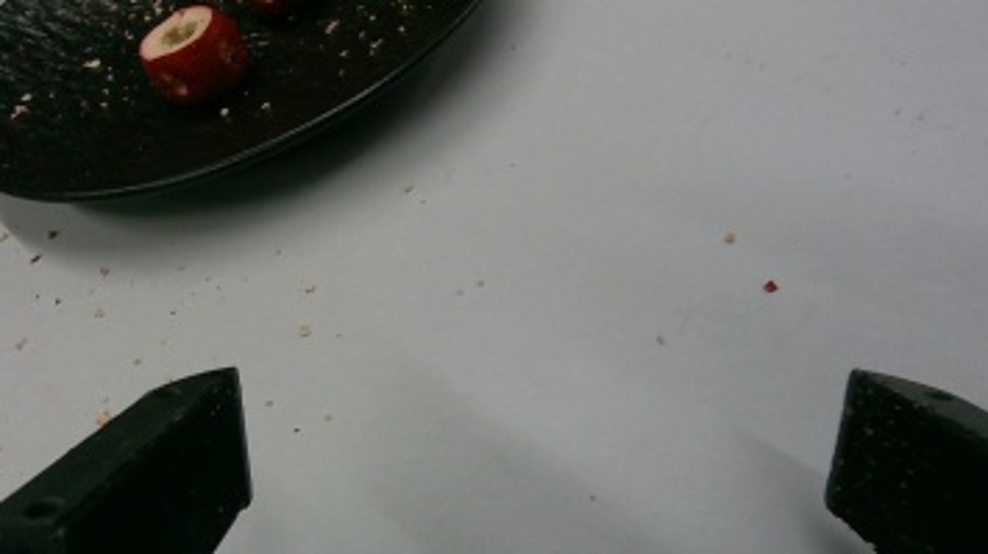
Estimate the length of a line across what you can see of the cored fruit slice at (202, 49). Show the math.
Physical span ≈ 3.1 cm
Endpoints: (148, 77), (237, 32)
Span in the image = √((237 − 148)² + (77 − 32)²) = 100 px
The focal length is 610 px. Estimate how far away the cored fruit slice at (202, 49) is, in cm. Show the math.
Distance from the camera = focal length × physical span / span in the image = 610 × 3.1 / 100 = 18.9 cm
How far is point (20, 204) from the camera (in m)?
0.205
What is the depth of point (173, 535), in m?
0.067
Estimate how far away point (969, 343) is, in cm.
11.3
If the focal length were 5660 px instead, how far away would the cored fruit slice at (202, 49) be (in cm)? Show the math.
Distance from the camera = focal length × physical span / span in the image = 5660 × 3.1 / 100 = 175.5 cm
